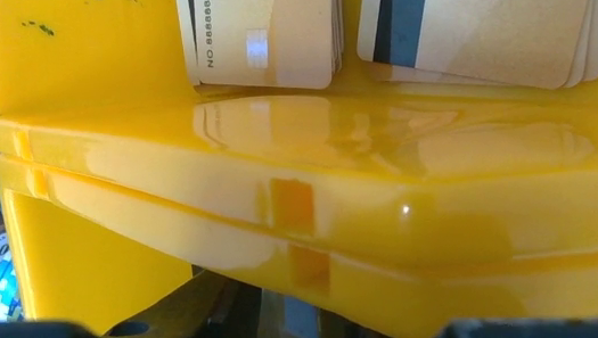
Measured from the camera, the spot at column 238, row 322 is 9.4 cm away.
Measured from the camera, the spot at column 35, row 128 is 13.0 cm away.
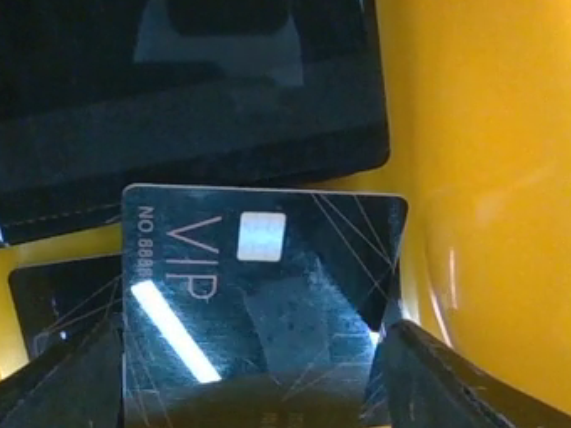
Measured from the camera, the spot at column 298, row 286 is 14.4 cm away.
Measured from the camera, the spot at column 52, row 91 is 13.6 cm away.
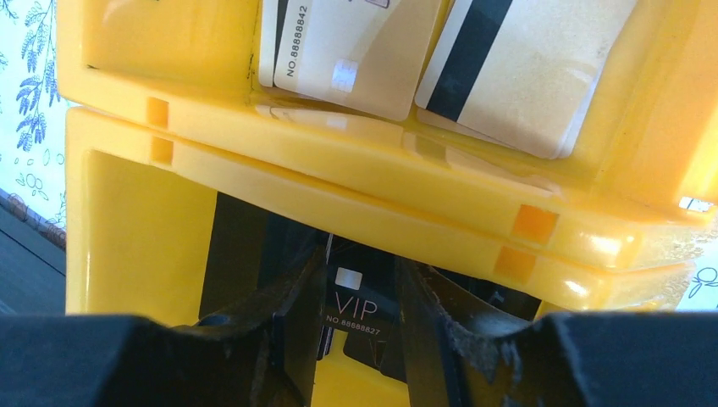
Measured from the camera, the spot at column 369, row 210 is 8.0 cm away.
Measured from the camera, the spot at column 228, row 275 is 16.6 cm away.
